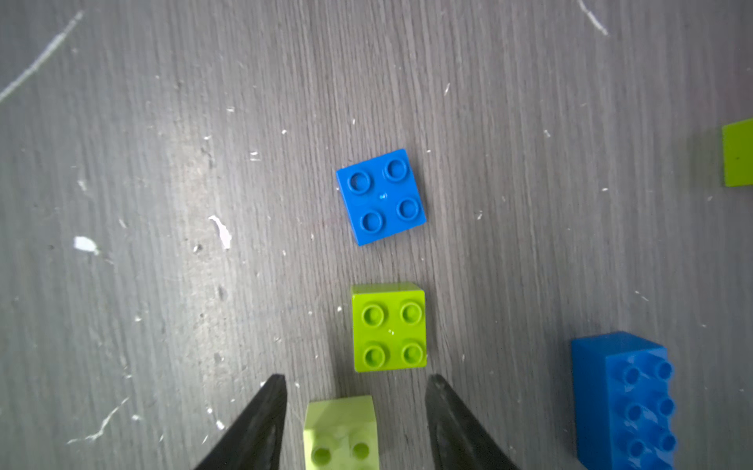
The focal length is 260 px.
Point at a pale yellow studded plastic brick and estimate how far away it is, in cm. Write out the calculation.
Location: (340, 432)
Opposite edges: (303, 437), (376, 432)
Size in pixels = √((376 − 303)² + (437 − 432)²) = 73 px
Real size ≈ 3.1 cm
Depth = focal length × real size / size in pixels = 260 × 3.1 / 73 = 11.0 cm
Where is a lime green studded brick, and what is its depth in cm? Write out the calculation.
Location: (388, 326)
Opposite edges: (352, 328), (426, 325)
Size in pixels = √((426 − 352)² + (328 − 325)²) = 74 px
Real size ≈ 3.1 cm
Depth = focal length × real size / size in pixels = 260 × 3.1 / 74 = 10.9 cm
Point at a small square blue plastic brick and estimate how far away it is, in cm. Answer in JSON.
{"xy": [380, 198], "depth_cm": 11.1}
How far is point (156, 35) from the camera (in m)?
0.12
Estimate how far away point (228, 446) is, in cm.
6.3
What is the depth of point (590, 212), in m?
0.14
